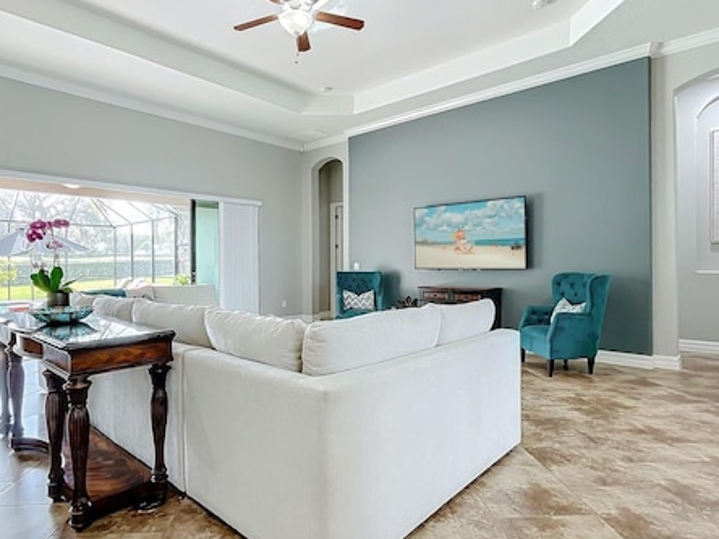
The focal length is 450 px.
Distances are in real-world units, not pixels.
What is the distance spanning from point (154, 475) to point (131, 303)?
100 centimetres

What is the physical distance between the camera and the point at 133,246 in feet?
31.9

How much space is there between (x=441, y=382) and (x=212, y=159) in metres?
5.60

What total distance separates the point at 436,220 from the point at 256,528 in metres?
4.86

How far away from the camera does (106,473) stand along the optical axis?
2.18 meters

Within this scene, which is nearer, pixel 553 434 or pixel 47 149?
pixel 553 434

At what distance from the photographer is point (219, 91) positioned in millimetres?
5190

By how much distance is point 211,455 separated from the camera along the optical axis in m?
1.84

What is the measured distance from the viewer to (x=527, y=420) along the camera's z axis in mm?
3145

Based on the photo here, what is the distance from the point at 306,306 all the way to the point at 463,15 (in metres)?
5.16

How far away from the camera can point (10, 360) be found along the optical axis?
260 cm

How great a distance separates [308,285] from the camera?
7.87m

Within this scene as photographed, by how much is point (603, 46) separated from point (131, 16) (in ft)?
14.5

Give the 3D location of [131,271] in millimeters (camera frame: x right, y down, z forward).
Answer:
(-5081, 38, 9688)

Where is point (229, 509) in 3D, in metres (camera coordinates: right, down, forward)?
(-0.53, 0.96, 1.77)

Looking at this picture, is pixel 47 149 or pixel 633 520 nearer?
pixel 633 520

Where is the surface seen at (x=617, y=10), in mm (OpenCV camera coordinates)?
(2099, -2118, 3747)

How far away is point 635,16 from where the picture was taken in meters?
3.86

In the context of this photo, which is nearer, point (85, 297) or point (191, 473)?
point (191, 473)

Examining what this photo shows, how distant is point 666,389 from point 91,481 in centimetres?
424

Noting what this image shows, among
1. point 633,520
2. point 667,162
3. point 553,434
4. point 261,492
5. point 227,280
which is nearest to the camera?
point 261,492

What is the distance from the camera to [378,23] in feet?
13.9

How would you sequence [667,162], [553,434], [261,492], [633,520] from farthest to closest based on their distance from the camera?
[667,162]
[553,434]
[633,520]
[261,492]
